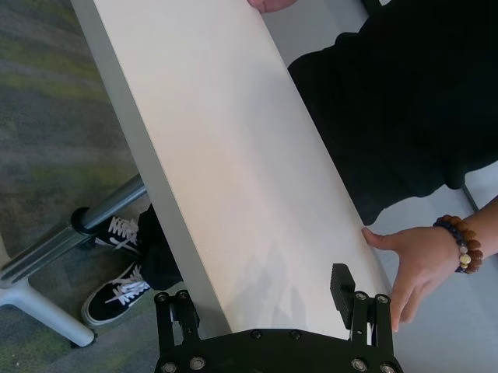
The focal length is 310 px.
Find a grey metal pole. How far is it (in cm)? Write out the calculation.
Location: (64, 236)
Edge pixels: (64, 222), (77, 244)
Apparent size = √((77 - 64)² + (244 - 222)²) = 26 px
Physical size ≈ 4.2 cm
Distance from the camera = focal length · physical size / apparent size = 310 · 4.2 / 26 = 50.1 cm
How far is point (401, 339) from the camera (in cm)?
133.1
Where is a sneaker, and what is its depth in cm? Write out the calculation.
Location: (110, 302)
Edge pixels: (105, 283), (125, 312)
Apparent size = √((125 - 105)² + (312 - 283)²) = 35 px
Physical size ≈ 10.4 cm
Distance from the camera = focal length · physical size / apparent size = 310 · 10.4 / 35 = 92.1 cm
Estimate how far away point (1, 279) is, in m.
0.623
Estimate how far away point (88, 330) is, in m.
0.757
